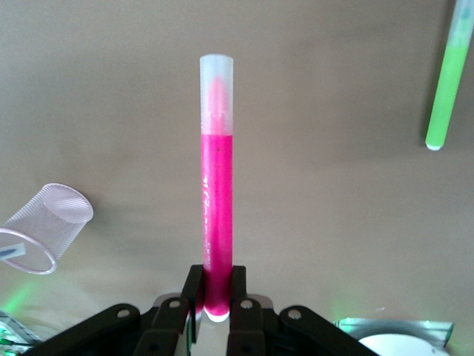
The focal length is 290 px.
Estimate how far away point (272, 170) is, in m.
0.343
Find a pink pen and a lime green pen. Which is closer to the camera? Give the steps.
Pink pen: at (216, 66), depth ≈ 12.8 cm
Lime green pen: at (460, 35), depth ≈ 22.7 cm
Comparison: 12.8 < 22.7
Closer: pink pen
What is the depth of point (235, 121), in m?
0.311
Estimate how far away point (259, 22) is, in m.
0.250
